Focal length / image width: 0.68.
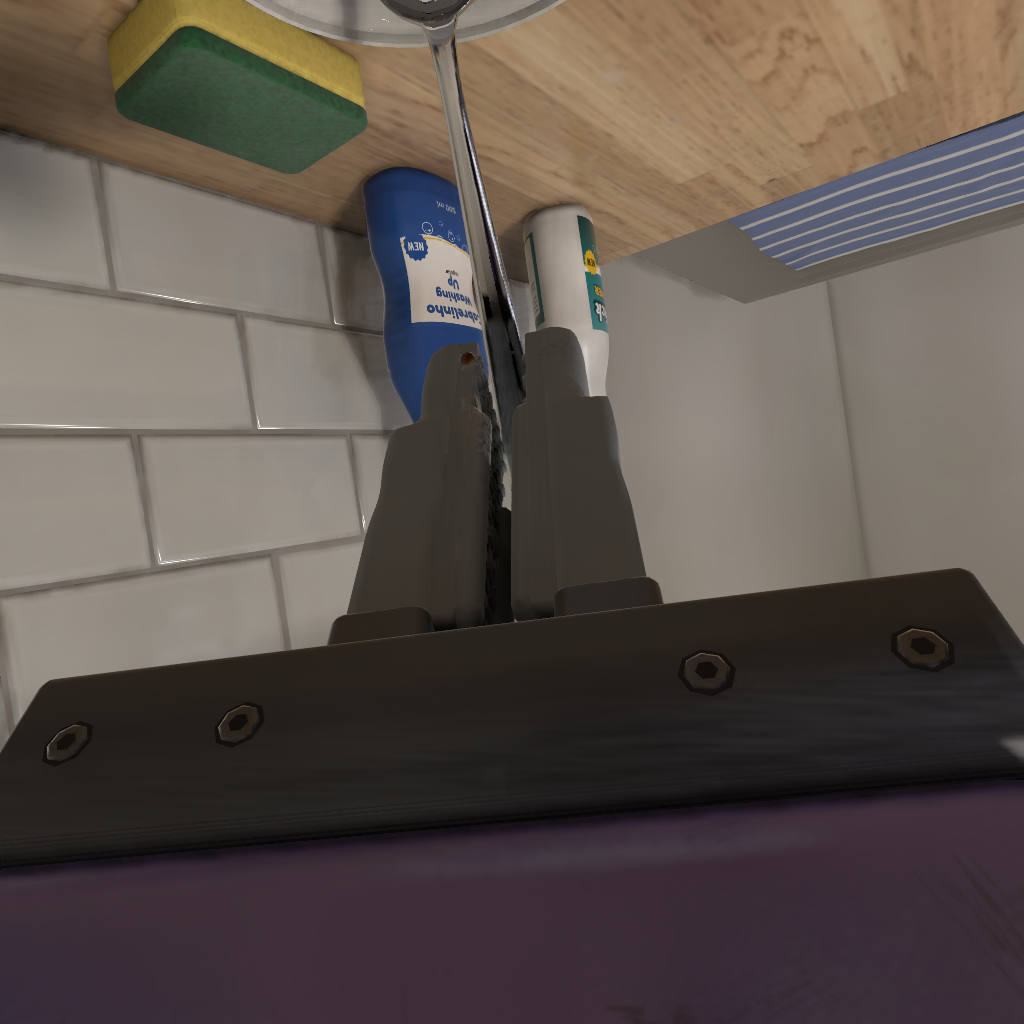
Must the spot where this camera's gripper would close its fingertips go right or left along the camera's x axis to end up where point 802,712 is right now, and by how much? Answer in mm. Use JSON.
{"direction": "right", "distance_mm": 23}

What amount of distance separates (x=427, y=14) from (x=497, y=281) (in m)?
0.049

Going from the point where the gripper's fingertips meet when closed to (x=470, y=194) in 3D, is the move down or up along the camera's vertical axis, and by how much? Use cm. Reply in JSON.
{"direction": "up", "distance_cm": 3.6}

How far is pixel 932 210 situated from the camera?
853 mm

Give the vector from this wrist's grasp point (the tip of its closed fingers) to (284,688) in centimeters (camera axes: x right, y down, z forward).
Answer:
(-2.2, 4.2, -8.3)

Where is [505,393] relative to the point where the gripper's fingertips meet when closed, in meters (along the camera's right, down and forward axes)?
(-0.002, -0.001, 0.002)

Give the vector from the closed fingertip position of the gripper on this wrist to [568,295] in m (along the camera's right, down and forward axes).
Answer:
(0.042, -0.138, 0.381)

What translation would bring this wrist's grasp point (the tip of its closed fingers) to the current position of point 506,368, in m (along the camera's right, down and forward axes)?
(-0.001, -0.006, 0.000)

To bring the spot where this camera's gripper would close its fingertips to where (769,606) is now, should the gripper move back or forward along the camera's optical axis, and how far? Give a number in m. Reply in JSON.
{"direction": "back", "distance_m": 0.086}

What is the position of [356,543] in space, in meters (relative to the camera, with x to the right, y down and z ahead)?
(-0.111, 0.023, 0.505)

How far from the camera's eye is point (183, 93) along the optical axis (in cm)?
29.7

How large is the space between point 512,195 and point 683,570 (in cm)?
59.2

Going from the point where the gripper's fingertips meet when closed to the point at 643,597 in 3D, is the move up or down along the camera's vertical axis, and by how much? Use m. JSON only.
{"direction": "down", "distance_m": 0.035}

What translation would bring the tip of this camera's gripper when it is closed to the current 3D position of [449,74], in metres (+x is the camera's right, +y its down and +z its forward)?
(-0.012, -0.054, -0.024)

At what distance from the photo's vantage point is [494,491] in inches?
5.37

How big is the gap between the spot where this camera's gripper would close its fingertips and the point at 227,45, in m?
0.234

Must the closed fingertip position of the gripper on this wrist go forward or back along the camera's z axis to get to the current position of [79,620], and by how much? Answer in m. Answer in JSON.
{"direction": "forward", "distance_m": 0.204}

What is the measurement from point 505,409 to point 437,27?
0.235 feet

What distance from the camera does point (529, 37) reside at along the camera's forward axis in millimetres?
342

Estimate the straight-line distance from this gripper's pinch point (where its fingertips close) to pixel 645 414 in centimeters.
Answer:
79.3
